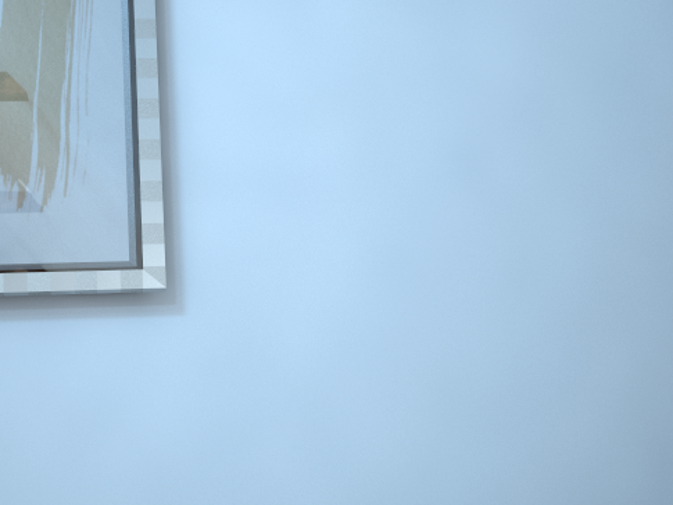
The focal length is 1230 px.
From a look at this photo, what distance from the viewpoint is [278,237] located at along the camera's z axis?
2.07 metres

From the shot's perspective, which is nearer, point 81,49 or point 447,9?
point 81,49

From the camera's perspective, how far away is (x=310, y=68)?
7.08ft

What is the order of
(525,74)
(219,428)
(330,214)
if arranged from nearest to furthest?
(219,428)
(330,214)
(525,74)

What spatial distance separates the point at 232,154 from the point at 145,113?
0.16 meters

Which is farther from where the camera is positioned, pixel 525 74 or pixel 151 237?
pixel 525 74

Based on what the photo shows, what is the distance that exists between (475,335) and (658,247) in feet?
1.25

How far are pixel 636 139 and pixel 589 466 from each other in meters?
0.60

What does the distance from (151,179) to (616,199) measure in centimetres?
82

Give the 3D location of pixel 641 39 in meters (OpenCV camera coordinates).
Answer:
(0.57, -0.40, 2.29)

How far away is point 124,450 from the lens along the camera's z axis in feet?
6.33

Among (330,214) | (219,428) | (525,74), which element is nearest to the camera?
(219,428)

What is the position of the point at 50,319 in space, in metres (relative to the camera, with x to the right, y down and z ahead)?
(-0.46, 0.11, 1.96)

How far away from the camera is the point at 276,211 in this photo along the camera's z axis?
2.08 meters

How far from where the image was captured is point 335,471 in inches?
78.1

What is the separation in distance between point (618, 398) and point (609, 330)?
12cm

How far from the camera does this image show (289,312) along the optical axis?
6.68 feet

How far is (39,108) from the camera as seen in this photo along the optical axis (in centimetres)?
201

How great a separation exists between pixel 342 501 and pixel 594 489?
43cm

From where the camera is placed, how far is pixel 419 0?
2.23 meters

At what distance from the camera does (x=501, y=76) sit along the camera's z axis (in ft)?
7.29

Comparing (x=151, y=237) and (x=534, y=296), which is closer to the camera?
(x=151, y=237)

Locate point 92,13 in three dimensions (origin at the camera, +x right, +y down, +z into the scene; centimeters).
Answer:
(-41, -40, 207)
